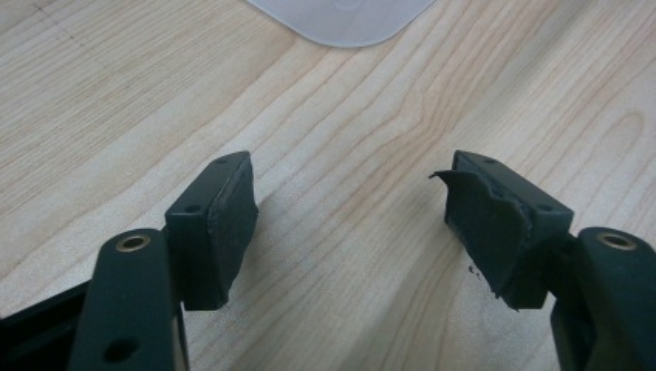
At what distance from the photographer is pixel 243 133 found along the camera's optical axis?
123 millimetres

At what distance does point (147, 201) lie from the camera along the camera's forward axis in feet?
0.366

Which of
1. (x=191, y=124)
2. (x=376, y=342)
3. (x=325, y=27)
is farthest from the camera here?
(x=325, y=27)

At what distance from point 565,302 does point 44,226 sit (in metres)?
0.145

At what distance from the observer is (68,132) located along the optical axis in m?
0.123

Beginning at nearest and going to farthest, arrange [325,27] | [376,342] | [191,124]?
[376,342] → [191,124] → [325,27]

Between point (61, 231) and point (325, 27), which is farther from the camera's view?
point (325, 27)

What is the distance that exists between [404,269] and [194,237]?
6.3cm

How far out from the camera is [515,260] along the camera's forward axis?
0.237ft

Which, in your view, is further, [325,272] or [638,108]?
[638,108]

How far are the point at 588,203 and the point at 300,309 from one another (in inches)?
4.04

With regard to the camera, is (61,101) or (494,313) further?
(61,101)

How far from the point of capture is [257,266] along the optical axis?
0.103 meters

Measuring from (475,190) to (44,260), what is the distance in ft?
0.421

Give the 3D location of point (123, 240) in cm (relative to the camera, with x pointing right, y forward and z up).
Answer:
(-4.2, 6.8, -1.1)

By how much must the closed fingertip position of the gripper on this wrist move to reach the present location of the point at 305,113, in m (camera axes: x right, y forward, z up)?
(-0.018, 0.015, 0.029)

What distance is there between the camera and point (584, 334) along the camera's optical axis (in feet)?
0.201

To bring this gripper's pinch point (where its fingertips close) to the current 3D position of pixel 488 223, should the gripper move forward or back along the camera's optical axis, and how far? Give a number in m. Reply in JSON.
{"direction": "back", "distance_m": 0.031}

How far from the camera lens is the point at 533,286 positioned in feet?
0.243

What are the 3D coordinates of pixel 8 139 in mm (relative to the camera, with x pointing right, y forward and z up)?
(-116, 121, 17)

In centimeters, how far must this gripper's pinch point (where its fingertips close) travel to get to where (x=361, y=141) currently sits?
2.1

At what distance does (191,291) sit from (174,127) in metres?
0.073

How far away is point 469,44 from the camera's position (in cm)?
14.3

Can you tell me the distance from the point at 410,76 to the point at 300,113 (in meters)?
0.048

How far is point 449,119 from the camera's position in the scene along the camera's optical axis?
127 mm

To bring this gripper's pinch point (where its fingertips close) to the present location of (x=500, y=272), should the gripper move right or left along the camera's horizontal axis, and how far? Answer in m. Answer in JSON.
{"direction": "right", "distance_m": 0.030}

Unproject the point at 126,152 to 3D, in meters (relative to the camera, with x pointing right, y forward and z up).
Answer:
(-0.072, 0.119, 0.012)
